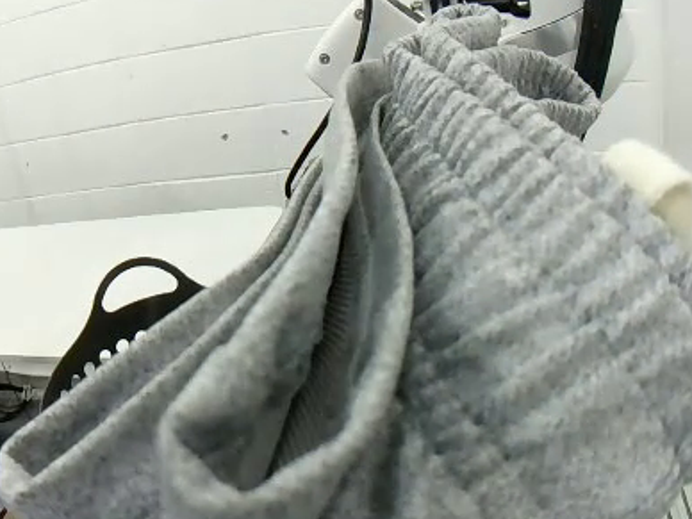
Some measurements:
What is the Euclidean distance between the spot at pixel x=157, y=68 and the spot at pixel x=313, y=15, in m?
Approximately 0.44 m.
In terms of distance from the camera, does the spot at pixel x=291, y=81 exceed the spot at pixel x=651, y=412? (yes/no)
yes
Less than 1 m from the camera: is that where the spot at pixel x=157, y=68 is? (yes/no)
no
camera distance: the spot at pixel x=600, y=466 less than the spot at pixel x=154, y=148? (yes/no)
yes
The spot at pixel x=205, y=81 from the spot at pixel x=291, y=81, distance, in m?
Straight line: 0.23 m.
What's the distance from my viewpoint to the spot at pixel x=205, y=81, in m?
1.63 m, roughly.
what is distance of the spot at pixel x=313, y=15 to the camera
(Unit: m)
The depth is 1.55 m.
